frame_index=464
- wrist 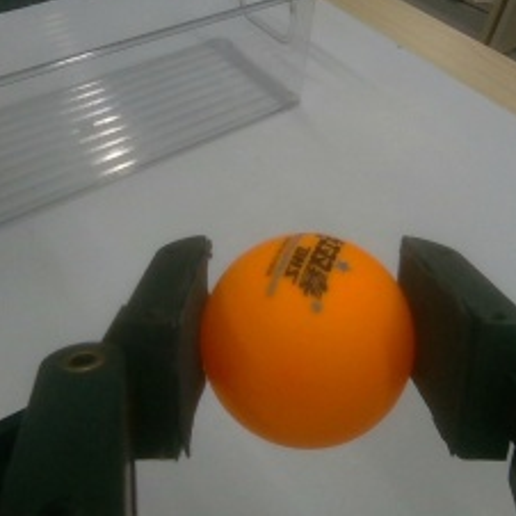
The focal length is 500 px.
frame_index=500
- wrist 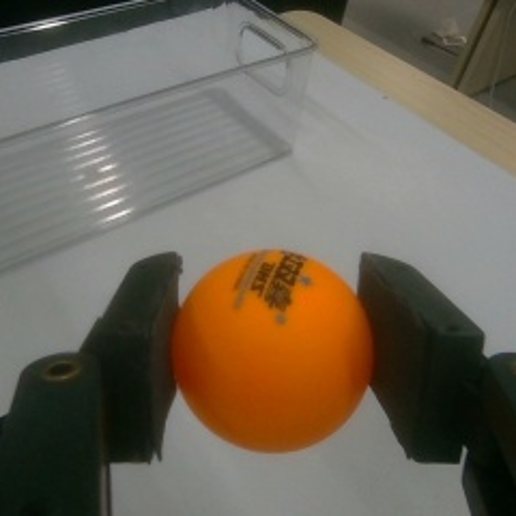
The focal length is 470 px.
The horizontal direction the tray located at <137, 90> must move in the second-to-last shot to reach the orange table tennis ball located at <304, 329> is right.
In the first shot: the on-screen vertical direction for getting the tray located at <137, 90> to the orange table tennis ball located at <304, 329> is down
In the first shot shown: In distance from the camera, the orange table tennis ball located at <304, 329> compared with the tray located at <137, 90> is closer.
